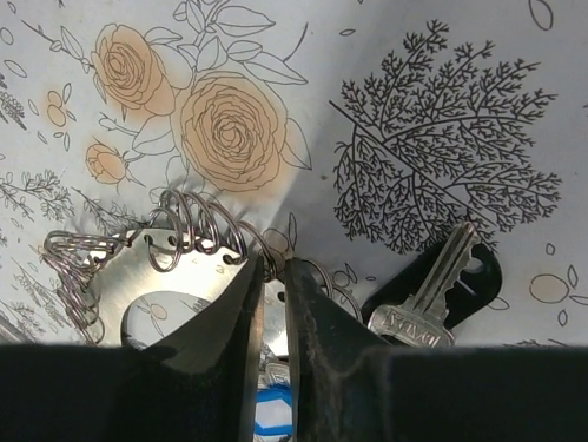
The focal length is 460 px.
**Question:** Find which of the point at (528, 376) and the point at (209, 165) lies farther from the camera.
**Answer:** point at (209, 165)

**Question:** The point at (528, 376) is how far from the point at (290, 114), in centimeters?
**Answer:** 10.7

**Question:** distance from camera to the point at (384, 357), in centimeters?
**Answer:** 3.4

